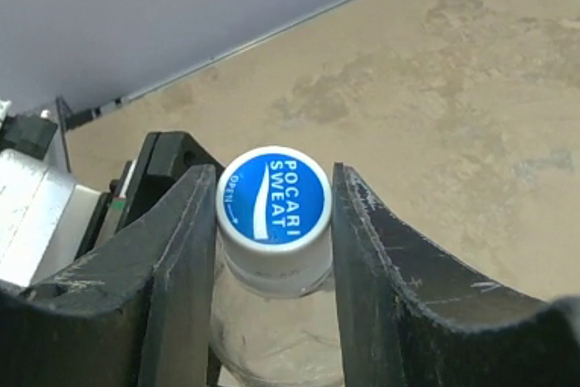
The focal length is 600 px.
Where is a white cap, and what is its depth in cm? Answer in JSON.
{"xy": [274, 201], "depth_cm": 13.6}
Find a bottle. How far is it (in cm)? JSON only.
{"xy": [271, 269], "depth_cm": 13.6}
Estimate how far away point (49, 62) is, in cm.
76.0
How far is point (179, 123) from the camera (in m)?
0.716
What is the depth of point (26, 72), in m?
0.757
